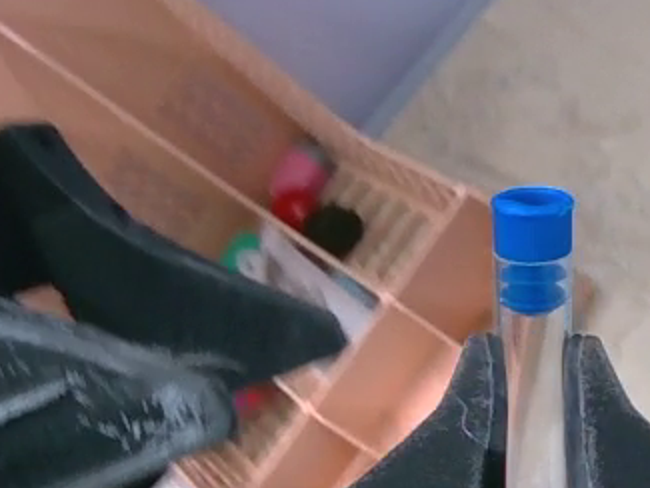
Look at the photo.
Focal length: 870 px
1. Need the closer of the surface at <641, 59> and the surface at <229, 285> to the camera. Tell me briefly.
The surface at <229, 285> is the nearer one.
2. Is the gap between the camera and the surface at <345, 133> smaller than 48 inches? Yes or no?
Yes
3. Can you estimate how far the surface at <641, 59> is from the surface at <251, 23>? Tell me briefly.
Estimated: 12.1 inches.
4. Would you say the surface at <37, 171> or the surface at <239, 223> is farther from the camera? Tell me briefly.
The surface at <239, 223> is more distant.
